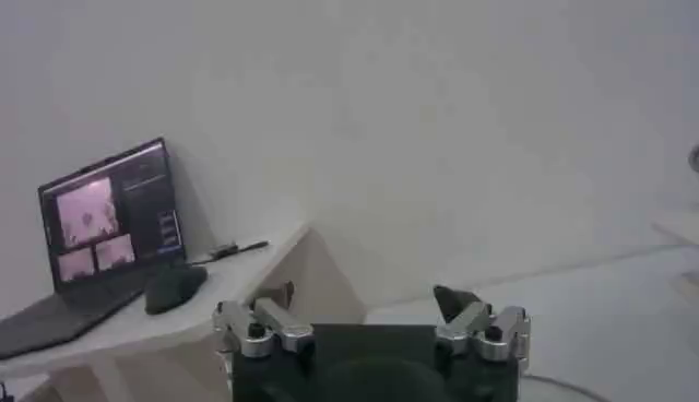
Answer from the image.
pixel <85, 130> z distance from camera	79.3 cm
pixel <583, 217>–pixel <410, 197> distance	28.6 cm
depth at pixel <18, 294>	95.8 cm
farther of pixel <583, 217> and pixel <409, 303>	pixel <409, 303>
measured depth of pixel <410, 197>	65.3 cm
